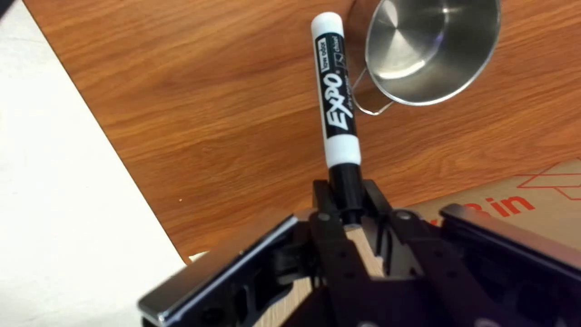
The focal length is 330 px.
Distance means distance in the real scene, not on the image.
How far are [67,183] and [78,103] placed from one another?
29.8cm

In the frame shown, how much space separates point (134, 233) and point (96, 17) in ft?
3.698

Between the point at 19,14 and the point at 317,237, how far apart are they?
1.117 meters

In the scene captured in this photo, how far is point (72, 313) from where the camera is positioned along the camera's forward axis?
1.423 m

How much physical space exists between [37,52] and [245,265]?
43.61 inches

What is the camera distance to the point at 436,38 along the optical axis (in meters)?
0.291

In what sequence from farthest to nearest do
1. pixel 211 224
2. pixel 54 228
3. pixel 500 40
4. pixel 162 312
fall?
pixel 54 228, pixel 211 224, pixel 500 40, pixel 162 312

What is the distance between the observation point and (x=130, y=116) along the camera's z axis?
30.2 centimetres

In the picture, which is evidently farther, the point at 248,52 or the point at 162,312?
the point at 248,52

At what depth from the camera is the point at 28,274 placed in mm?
1288

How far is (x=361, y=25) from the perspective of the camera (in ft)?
0.822

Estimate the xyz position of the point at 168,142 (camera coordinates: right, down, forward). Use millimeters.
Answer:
(-117, -21, 316)

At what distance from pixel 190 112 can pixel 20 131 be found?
1.018 meters

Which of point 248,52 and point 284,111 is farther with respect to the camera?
point 284,111

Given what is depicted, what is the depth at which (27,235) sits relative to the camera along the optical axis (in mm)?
1199

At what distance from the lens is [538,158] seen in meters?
0.360

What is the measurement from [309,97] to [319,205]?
18.7 centimetres

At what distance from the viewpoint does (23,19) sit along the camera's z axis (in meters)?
0.871

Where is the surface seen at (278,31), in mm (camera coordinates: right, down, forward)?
(-10, -112, 279)

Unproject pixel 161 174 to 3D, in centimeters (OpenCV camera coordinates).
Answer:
(-12.9, 1.0, 33.2)

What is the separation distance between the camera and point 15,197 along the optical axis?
111.8cm

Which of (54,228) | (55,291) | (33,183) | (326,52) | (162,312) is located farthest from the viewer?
(55,291)
